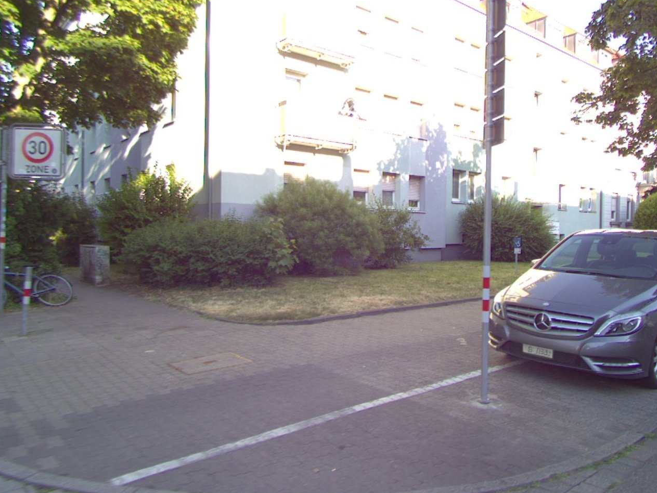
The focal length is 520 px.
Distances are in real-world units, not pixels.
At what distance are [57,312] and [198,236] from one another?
9.45 ft

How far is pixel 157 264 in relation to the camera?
11165mm

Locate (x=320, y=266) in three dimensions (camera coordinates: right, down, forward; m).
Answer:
(-0.19, 0.46, 12.71)

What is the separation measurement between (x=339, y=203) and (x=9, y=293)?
7407 mm

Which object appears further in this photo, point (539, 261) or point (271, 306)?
point (271, 306)

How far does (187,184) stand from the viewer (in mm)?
15314

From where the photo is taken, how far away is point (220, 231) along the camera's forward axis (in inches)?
438

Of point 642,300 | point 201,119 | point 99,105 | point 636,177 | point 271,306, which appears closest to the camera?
point 642,300

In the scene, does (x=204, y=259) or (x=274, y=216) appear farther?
(x=274, y=216)

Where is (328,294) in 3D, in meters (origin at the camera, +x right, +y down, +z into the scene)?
(0.01, 0.92, 10.32)

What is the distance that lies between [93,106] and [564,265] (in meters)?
11.4

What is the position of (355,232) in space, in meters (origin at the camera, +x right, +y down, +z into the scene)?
(0.70, -0.35, 13.33)

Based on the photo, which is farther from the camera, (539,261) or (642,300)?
(539,261)

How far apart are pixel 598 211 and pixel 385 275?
73.1ft

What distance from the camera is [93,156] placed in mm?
25027

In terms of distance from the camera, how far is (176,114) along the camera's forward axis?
17021mm

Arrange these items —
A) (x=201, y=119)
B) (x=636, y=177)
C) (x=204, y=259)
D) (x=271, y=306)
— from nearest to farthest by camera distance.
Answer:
(x=271, y=306), (x=204, y=259), (x=201, y=119), (x=636, y=177)

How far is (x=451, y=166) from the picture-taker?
2119 cm

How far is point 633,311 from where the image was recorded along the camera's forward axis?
4869 millimetres

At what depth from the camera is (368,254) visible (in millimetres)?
15798

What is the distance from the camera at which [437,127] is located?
65.6 ft

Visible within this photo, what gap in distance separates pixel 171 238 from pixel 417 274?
619 centimetres

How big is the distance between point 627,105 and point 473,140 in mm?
10258
